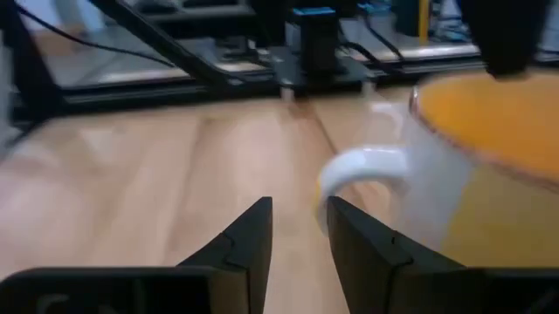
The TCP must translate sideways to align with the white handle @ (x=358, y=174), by 20mm right.
